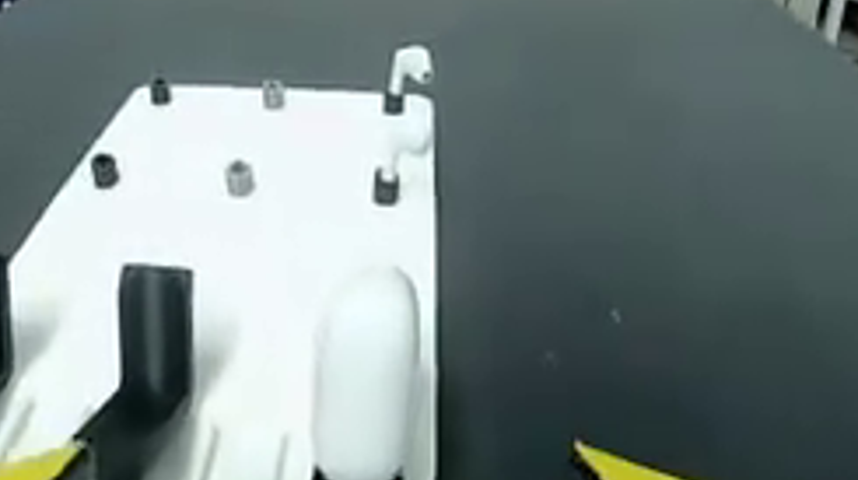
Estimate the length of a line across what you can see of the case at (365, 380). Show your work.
Actual size ≈ 2.2 cm
Endpoints: (316, 380), (414, 380)
Size in pixels = 414 - 316 = 98 px
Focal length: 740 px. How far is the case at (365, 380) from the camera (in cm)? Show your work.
Depth = focal length · actual size / size in pixels = 740 · 2.2 / 98 = 16.6 cm
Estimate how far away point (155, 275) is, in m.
0.199
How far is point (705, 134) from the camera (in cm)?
37.2
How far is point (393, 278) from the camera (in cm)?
17.0
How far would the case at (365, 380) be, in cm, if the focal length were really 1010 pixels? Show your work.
Depth = focal length · actual size / size in pixels = 1010 · 2.2 / 98 = 22.7 cm
